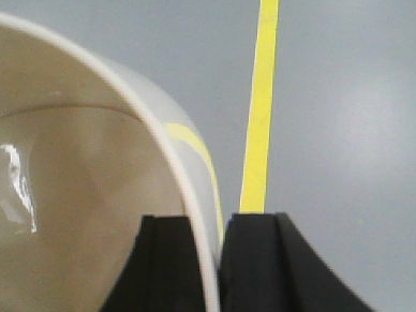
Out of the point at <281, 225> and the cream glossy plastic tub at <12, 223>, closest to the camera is the point at <281, 225>.
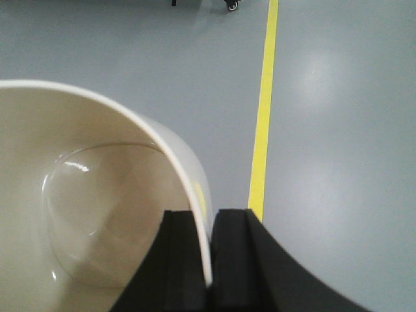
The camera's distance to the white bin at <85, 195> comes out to 20.1 cm.
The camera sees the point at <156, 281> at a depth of 8.0 cm.
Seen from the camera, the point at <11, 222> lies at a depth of 18.3 cm.
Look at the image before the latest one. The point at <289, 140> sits 124.4 cm from the camera.
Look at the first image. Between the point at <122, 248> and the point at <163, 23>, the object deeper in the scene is the point at <163, 23>.
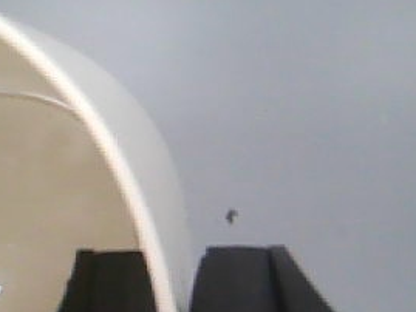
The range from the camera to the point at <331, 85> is 137.2 cm.
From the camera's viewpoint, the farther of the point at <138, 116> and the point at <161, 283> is the point at <138, 116>.
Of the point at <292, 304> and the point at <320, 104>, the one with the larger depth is the point at <320, 104>.
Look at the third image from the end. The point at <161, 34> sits 139.6 cm from the camera.
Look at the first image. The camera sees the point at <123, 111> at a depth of 19.2 cm.
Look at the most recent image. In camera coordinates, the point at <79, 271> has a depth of 11.3 cm.
